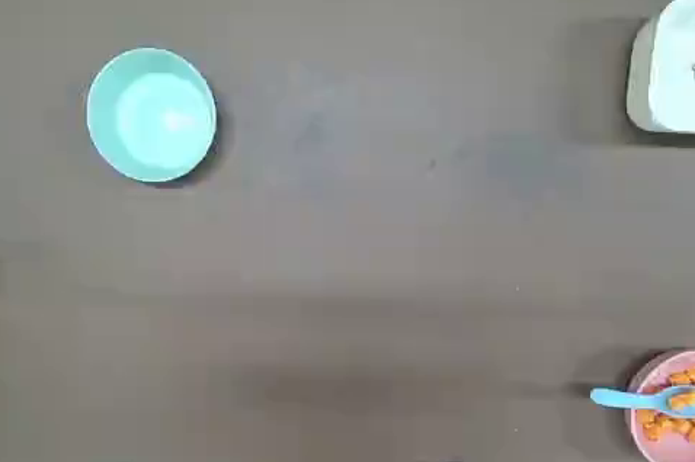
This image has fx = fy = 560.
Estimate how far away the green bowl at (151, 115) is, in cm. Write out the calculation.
True size: about 12.1 cm
Opposite edges: (151, 48), (151, 182)
Apparent size = 182 - 48 = 134 px
Distance from the camera = focal length * true size / apparent size = 560 * 12.1 / 134 = 50.6 cm
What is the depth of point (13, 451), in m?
0.623
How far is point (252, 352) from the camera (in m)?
0.605
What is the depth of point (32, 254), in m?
0.582
